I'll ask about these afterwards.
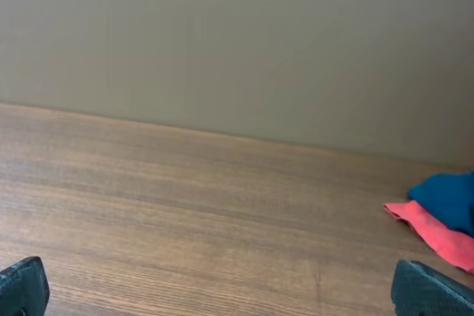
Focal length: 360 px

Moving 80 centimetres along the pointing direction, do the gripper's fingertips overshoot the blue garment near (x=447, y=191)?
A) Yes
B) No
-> A
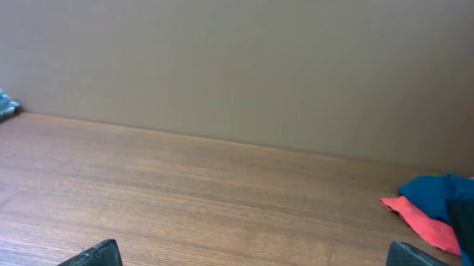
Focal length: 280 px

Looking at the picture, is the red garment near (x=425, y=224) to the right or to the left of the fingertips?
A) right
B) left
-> A
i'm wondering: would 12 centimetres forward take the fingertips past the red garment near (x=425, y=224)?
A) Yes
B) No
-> B
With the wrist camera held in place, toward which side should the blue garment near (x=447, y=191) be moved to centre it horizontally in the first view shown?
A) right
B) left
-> B
